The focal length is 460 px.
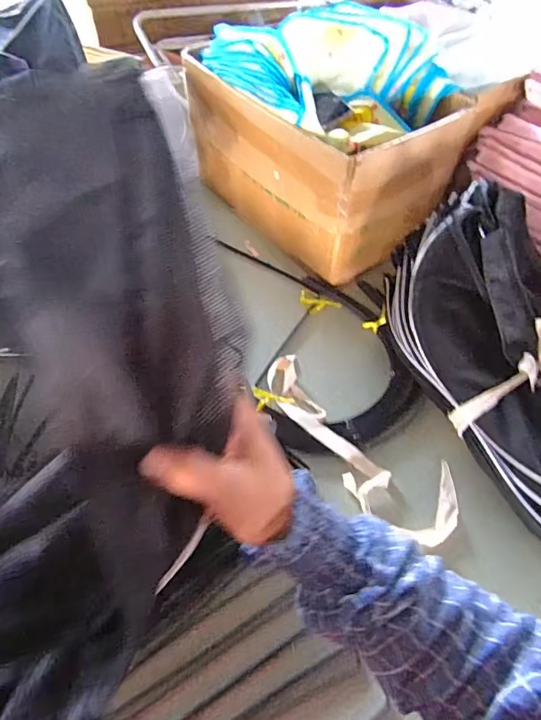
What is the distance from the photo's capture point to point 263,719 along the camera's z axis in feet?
1.89

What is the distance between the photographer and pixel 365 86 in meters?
0.93

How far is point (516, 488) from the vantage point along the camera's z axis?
63.9cm

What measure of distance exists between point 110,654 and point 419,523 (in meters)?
0.46

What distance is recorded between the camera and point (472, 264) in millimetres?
664

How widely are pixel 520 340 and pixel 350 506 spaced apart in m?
0.36

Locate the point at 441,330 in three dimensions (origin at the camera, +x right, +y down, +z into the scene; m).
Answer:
(0.273, -0.047, 0.728)

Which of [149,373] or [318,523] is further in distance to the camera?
[318,523]

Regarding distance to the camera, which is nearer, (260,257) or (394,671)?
(394,671)

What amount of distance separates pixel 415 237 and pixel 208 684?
0.78 m

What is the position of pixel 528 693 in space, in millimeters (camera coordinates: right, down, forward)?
(154, 200, 277)

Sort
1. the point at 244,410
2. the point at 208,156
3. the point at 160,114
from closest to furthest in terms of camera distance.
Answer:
the point at 160,114
the point at 244,410
the point at 208,156

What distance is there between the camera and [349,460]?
0.76 meters

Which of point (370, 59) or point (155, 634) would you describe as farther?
point (370, 59)

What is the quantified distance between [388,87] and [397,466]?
75.7 centimetres

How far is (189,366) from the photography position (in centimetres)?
26.6

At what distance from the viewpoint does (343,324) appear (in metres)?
0.95

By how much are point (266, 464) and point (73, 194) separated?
194 mm

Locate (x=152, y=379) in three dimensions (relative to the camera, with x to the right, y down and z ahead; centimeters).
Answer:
(-6.7, 1.1, 25.6)

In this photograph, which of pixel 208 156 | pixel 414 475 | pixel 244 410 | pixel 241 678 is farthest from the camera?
pixel 208 156

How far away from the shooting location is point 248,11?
1483mm

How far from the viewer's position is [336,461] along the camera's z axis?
753 mm

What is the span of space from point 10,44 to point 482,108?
0.93 m
